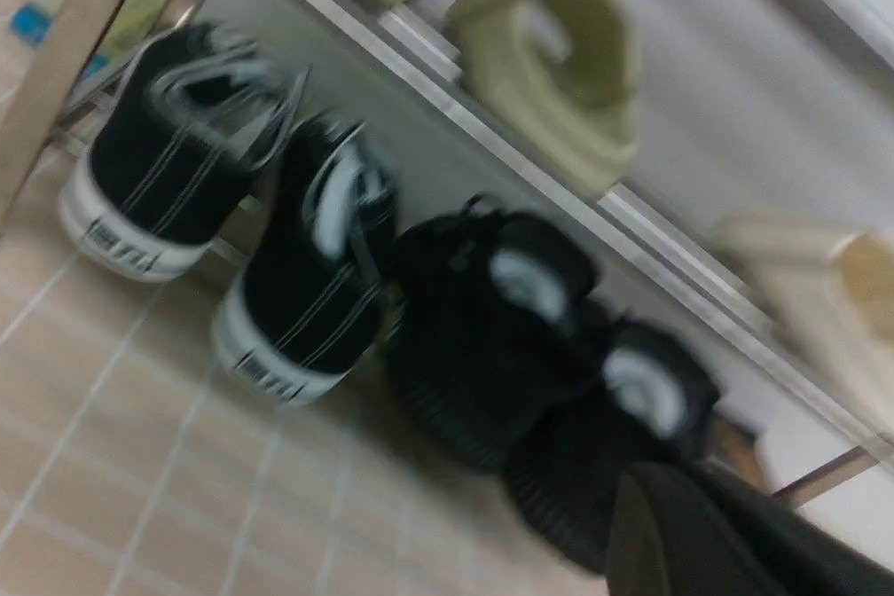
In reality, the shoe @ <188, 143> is 69mm wide.
